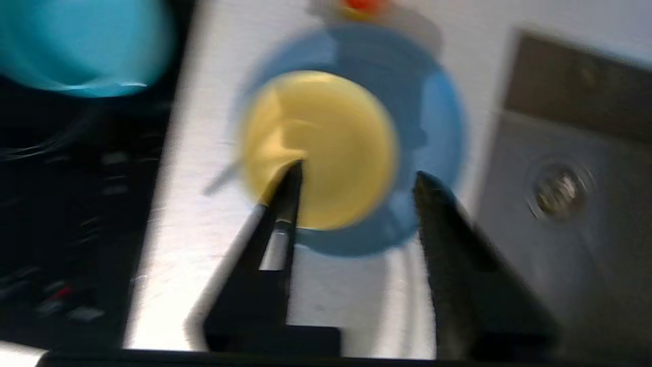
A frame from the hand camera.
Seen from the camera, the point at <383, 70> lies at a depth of 306 mm.
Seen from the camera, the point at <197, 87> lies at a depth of 295 mm.
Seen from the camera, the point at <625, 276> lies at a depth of 569 mm.
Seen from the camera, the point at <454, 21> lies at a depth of 316 mm.
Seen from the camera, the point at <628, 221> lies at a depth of 566 mm.
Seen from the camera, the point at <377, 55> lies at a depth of 302 mm.
